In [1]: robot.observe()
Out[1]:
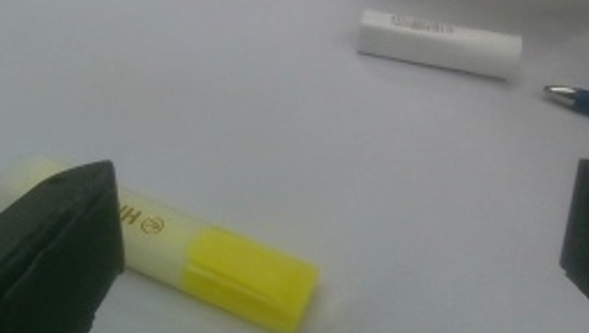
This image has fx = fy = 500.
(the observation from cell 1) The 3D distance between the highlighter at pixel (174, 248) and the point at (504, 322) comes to 11cm.
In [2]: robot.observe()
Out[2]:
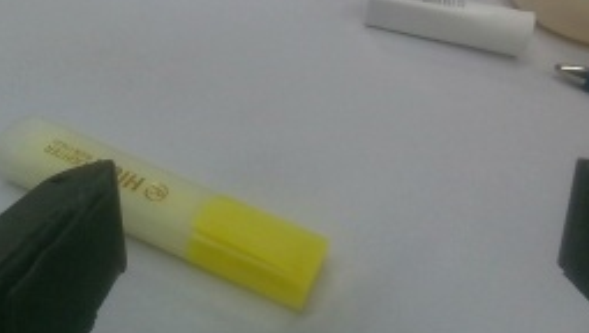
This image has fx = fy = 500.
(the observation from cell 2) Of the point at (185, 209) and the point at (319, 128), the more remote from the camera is the point at (319, 128).
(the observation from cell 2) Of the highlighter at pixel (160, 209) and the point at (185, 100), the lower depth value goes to the highlighter at pixel (160, 209).
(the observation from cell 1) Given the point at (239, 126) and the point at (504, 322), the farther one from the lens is the point at (239, 126).
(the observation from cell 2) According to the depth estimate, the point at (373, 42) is 27cm from the camera.
